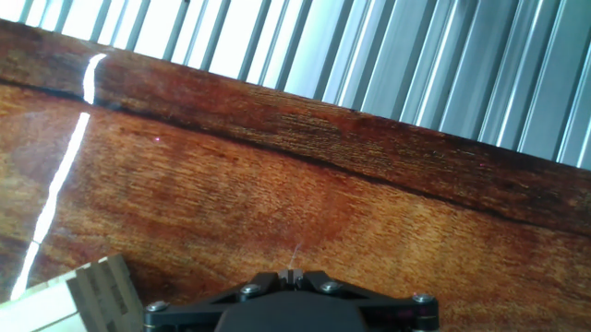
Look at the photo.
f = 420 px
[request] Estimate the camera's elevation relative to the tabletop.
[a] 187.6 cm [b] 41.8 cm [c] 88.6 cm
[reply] b
